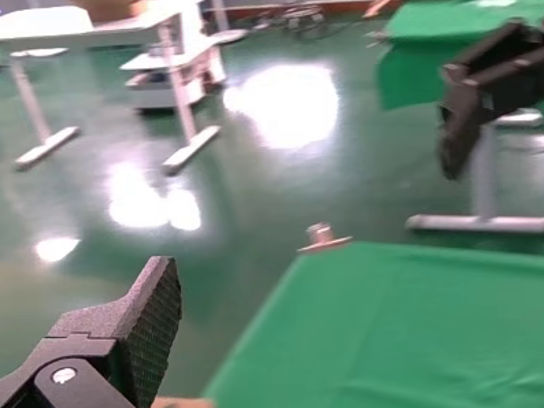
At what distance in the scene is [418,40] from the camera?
1700mm

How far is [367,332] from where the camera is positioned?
740 millimetres

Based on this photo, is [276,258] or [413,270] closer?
[413,270]

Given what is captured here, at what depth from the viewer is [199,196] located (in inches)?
107.52

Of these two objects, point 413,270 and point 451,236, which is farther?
point 451,236

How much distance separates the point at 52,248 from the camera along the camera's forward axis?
2531 mm

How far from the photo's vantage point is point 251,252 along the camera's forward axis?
228.4 centimetres

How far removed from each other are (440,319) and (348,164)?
207.8 cm

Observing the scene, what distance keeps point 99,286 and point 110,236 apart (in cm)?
35.5

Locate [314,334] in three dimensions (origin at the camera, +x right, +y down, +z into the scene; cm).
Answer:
(5.5, 16.7, 75.0)

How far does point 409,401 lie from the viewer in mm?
632

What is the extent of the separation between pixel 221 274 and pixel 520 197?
1208 mm

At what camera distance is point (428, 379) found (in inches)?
25.76

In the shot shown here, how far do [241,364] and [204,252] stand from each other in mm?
1622

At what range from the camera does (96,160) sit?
3.269m

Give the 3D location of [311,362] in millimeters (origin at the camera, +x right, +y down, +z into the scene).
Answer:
(49, 192, 710)

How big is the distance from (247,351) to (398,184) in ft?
6.286

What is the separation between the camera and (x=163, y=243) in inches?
95.72

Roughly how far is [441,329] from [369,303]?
0.107 meters

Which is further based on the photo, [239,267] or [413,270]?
[239,267]

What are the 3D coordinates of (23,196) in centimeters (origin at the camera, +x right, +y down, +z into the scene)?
(-118.1, -2.9, 300.9)
